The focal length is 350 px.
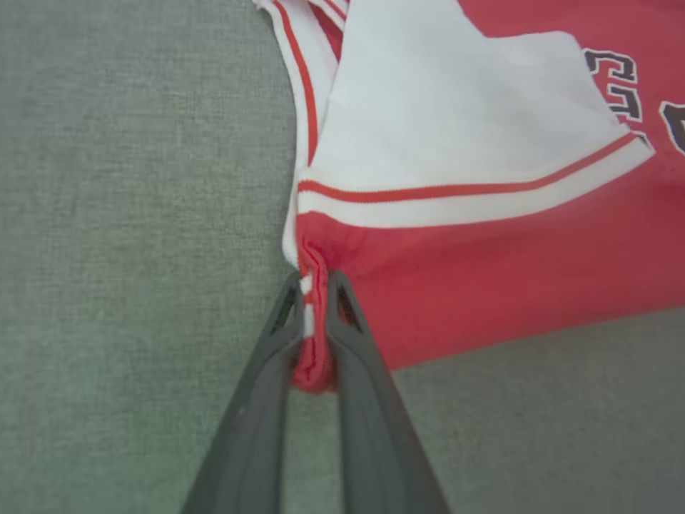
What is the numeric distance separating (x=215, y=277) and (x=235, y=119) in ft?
0.203

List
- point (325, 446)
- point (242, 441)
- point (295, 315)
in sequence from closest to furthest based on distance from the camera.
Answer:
point (242, 441) < point (295, 315) < point (325, 446)

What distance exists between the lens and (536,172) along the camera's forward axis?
15.3cm

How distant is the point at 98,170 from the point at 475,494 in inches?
6.77

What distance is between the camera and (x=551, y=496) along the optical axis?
0.408 feet

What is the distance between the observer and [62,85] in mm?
117

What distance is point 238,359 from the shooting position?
0.352ft

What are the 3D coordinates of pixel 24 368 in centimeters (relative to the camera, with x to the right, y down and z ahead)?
(-9.5, 3.3, 9.1)

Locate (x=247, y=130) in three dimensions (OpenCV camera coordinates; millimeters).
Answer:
(-36, -48, 129)

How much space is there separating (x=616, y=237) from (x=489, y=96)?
8.2 centimetres

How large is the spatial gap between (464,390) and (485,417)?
12 mm

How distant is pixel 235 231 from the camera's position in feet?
0.384

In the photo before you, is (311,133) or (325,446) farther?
(311,133)

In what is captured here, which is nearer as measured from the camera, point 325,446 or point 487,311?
point 325,446

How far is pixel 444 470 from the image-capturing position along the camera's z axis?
0.116 metres

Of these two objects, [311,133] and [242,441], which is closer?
[242,441]

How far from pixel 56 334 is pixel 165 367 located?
35mm

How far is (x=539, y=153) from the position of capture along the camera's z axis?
15.5 cm

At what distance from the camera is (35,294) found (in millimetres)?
96

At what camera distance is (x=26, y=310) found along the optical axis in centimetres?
9.4

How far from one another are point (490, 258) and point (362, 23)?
115 mm

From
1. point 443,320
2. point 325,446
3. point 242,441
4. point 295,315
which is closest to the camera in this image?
point 242,441

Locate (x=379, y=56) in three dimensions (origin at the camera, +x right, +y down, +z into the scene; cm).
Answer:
(1.6, -8.6, 15.2)
